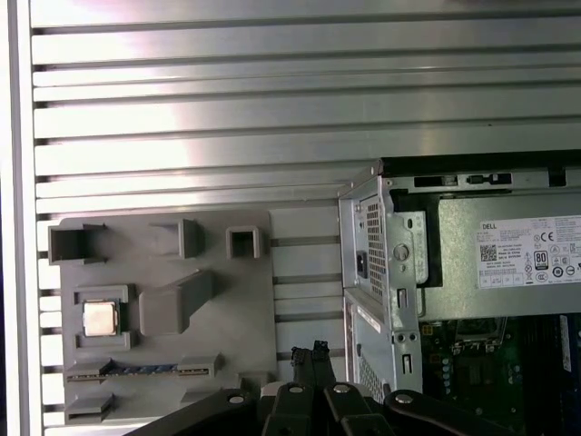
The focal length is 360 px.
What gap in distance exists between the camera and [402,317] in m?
0.21

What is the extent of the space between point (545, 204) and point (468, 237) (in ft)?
0.18

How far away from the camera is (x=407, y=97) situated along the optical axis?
0.39m

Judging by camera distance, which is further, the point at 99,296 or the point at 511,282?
the point at 99,296

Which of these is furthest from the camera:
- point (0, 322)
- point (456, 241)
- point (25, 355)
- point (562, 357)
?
point (0, 322)

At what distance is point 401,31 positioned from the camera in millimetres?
391

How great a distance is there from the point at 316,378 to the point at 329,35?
0.37m

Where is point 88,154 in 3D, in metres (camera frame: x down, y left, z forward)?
(-0.072, 0.215, 0.379)

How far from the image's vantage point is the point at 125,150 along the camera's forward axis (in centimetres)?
38.0

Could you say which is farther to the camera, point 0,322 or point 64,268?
point 0,322

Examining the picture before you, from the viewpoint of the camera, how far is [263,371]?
36.9 cm

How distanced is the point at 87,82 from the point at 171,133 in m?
0.11

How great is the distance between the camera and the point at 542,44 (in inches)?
15.55

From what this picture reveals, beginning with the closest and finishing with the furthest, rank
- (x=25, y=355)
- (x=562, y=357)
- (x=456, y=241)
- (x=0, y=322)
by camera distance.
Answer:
1. (x=456, y=241)
2. (x=562, y=357)
3. (x=25, y=355)
4. (x=0, y=322)

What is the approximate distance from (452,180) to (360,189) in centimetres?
8.2

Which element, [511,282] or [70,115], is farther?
[70,115]

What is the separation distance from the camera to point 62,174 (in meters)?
0.38

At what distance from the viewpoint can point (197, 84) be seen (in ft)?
1.26

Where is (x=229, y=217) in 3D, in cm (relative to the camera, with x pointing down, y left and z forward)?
(-0.5, 6.4, 37.6)

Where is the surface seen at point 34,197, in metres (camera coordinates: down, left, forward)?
(-0.027, 0.272, 0.377)

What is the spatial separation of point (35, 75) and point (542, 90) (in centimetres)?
55.3

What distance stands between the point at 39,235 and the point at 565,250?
1.527 ft

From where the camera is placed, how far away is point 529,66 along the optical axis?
39.4 centimetres
